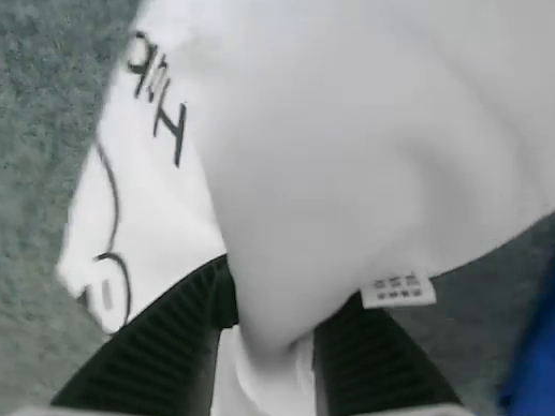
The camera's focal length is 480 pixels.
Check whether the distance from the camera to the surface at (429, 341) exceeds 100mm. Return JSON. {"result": true}
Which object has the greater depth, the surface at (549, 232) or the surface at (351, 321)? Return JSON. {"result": "surface at (549, 232)"}
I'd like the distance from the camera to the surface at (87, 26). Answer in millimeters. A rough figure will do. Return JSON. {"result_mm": 175}
